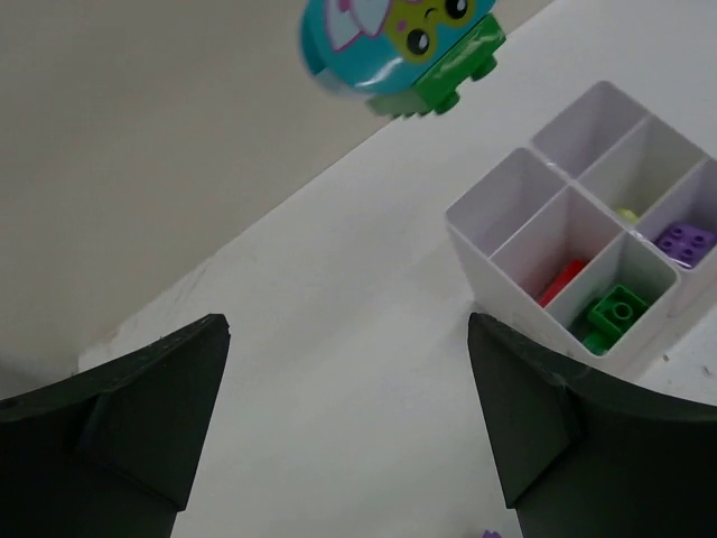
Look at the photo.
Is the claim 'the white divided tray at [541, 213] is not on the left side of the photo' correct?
yes
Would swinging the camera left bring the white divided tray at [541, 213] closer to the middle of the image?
no
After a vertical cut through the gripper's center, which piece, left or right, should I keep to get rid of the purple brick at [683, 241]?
left
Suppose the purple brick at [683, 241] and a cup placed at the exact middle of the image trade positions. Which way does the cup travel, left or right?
right
